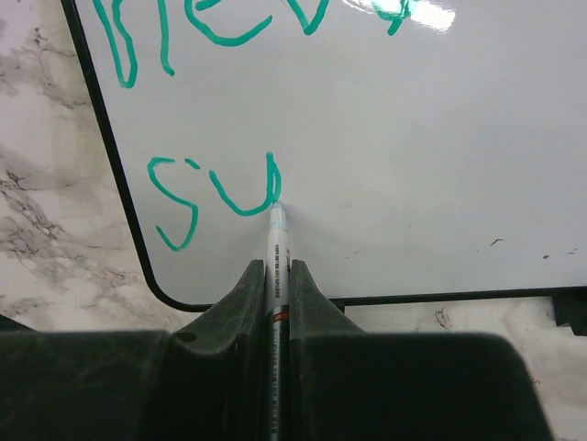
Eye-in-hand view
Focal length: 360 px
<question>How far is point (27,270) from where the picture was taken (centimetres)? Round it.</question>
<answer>Maybe 27 cm.</answer>
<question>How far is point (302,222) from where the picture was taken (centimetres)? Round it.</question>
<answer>Maybe 19 cm.</answer>
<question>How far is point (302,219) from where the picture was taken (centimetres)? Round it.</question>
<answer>Maybe 19 cm.</answer>
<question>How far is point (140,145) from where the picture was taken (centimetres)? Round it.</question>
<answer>Maybe 17 cm.</answer>
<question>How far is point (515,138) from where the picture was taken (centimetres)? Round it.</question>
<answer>Maybe 17 cm.</answer>
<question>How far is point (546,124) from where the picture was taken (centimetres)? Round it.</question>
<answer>Maybe 17 cm.</answer>
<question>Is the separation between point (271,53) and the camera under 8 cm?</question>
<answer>no</answer>
